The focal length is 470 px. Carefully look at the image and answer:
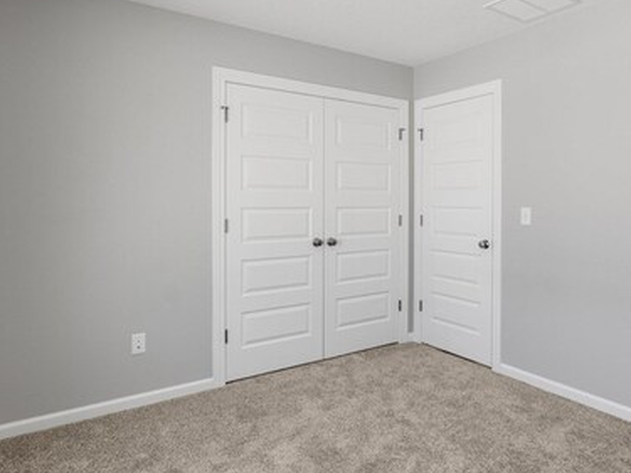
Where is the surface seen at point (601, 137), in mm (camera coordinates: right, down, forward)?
(1748, -606, 2662)

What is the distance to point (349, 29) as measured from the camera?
3.25 meters

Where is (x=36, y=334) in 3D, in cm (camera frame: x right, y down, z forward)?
(-150, 52, 284)

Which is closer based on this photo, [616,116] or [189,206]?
[616,116]

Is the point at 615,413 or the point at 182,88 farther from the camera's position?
the point at 182,88

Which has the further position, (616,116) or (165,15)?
(165,15)

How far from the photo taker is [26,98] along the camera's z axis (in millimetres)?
2737

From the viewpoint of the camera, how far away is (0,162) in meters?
2.70

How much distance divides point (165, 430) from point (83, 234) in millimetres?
1196

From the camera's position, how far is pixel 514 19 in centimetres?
291

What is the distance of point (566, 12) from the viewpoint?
276cm

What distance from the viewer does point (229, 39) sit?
327cm

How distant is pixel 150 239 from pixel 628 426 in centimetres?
301

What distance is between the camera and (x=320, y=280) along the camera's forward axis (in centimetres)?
374

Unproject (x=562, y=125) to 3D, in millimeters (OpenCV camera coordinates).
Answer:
(1619, -726, 2876)

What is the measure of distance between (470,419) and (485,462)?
45 centimetres

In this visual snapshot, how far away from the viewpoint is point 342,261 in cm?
383

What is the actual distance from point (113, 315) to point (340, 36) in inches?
94.5

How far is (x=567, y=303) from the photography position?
2.91 meters

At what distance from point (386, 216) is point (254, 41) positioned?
5.61 feet

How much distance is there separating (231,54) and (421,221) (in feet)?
6.64
